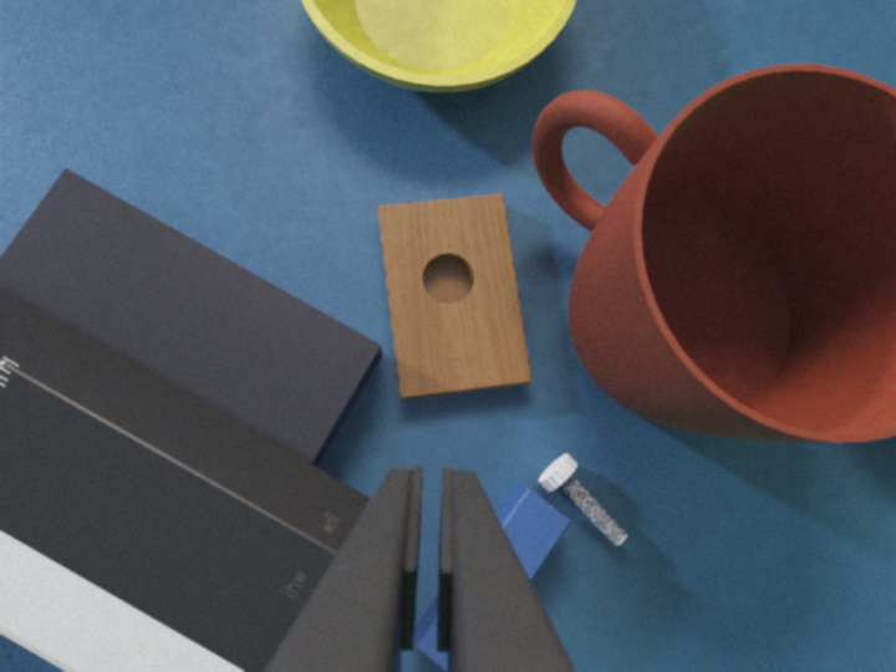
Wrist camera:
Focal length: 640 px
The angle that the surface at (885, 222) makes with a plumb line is 2 deg.
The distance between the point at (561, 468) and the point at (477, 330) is 0.056 meters.
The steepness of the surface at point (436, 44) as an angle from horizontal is 0 deg.
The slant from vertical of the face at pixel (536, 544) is 90 deg.
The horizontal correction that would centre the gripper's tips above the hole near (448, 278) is 0.071 meters.
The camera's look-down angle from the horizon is 80 deg.
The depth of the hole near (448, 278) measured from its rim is 0.009 meters.
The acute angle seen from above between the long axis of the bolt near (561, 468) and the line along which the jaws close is 44 deg.
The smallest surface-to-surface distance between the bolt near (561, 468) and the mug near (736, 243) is 0.026 meters.
